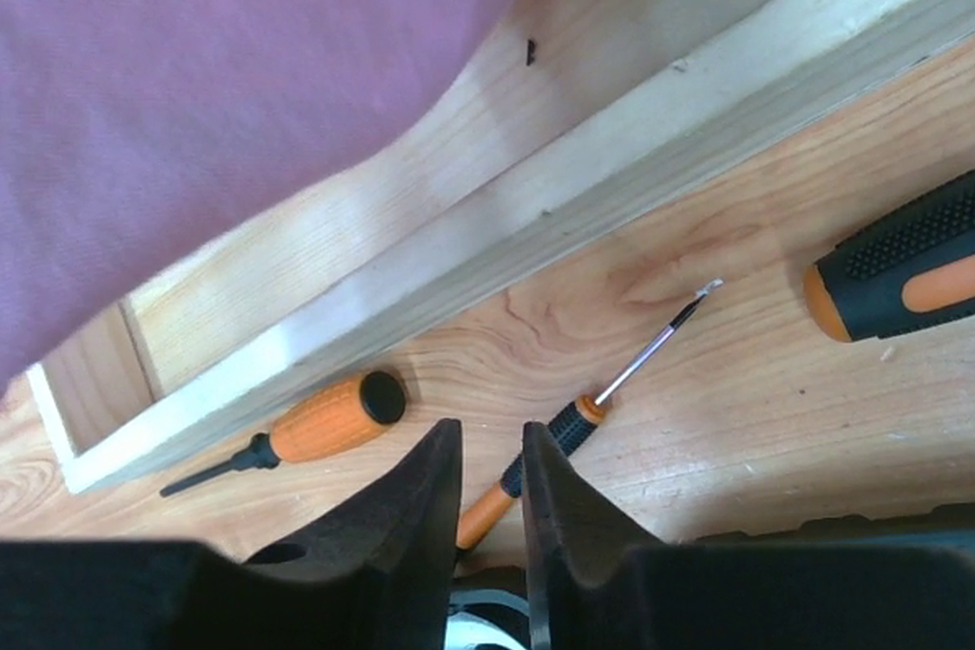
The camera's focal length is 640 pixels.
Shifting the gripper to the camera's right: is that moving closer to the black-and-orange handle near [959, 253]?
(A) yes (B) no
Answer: (A) yes
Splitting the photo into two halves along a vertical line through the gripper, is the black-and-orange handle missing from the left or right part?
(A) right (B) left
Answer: (B) left
